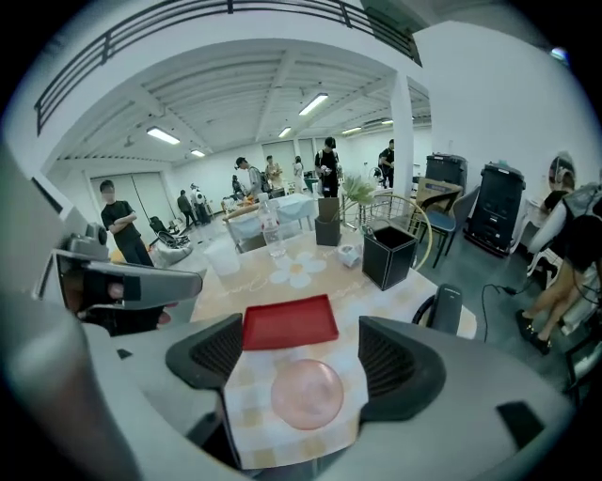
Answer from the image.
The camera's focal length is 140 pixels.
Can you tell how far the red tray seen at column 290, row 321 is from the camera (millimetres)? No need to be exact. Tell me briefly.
About 275 millimetres from the camera.
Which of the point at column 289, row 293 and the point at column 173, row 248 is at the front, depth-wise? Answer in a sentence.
The point at column 289, row 293 is nearer the lens.
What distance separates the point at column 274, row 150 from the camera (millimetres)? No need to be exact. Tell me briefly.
Close to 4531 millimetres.
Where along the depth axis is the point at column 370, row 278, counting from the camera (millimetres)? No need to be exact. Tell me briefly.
Looks like 335 millimetres.
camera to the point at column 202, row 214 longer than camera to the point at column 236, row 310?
Yes.
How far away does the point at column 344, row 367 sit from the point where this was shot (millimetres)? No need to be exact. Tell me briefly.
Close to 182 millimetres.
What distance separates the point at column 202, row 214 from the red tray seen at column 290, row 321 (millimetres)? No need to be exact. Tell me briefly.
Estimated: 4979 millimetres.
